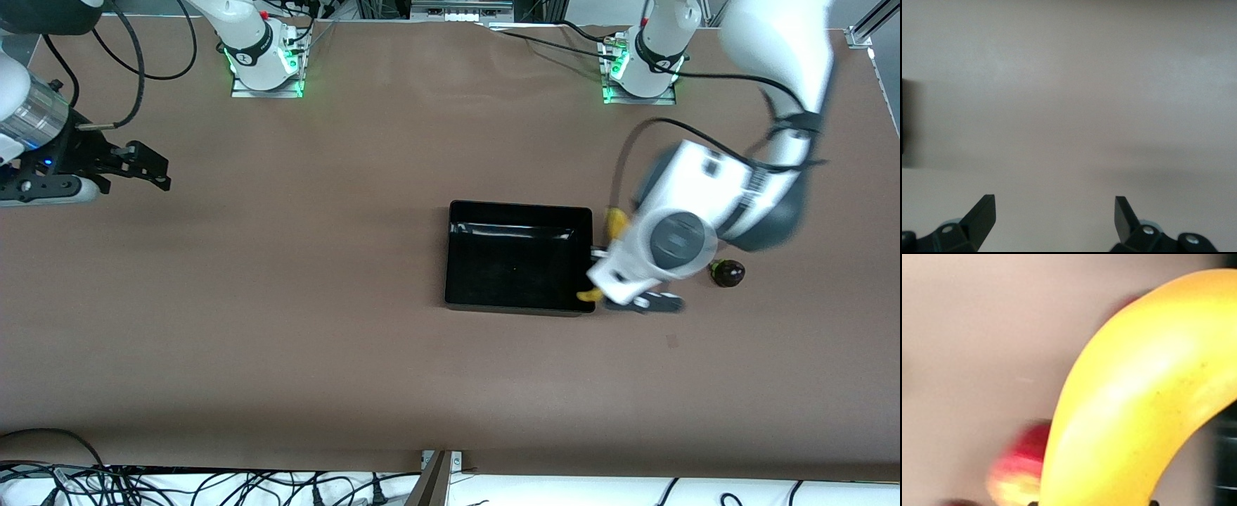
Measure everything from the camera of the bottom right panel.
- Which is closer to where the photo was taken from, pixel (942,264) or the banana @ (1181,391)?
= banana @ (1181,391)
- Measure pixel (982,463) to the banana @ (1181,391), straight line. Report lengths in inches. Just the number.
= 14.2
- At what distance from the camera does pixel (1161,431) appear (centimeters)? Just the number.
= 11.9
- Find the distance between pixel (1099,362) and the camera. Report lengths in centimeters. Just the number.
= 12.3
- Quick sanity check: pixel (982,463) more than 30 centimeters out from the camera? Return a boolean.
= True
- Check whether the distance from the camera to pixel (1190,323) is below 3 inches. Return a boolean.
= False
